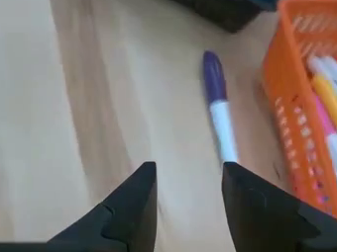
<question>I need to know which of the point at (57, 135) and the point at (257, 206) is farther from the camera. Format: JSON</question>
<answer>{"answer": "point at (57, 135)"}</answer>
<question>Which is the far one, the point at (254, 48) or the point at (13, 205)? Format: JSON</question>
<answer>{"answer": "point at (254, 48)"}</answer>
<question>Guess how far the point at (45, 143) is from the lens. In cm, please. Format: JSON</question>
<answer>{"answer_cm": 19.4}</answer>
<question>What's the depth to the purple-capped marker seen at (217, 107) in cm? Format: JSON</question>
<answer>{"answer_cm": 20.7}</answer>
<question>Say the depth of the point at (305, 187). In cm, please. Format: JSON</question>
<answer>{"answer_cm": 18.4}</answer>
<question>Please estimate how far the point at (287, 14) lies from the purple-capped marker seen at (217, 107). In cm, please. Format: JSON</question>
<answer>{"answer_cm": 6.7}</answer>
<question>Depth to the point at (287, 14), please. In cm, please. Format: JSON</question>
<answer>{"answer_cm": 17.8}</answer>
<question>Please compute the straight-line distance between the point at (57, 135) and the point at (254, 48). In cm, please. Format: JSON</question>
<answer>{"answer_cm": 15.0}</answer>
